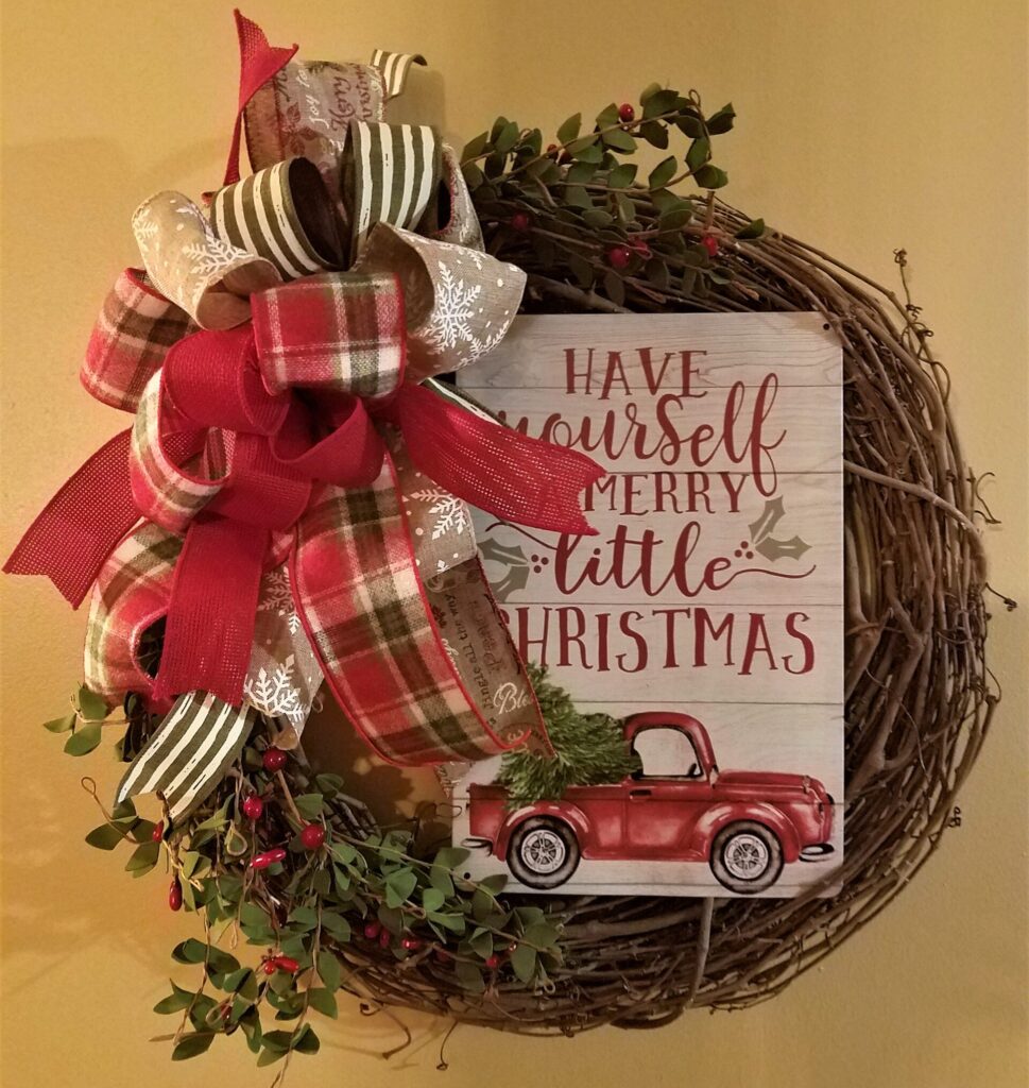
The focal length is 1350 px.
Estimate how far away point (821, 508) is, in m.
0.736
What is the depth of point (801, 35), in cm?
78.5
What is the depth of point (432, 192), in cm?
65.9
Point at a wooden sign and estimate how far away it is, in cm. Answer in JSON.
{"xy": [681, 600], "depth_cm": 74.1}
